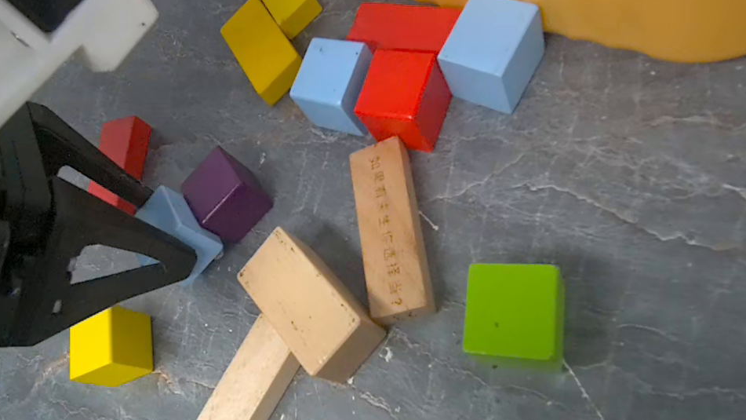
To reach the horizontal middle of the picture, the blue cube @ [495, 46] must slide left.
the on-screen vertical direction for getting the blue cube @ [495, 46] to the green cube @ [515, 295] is down
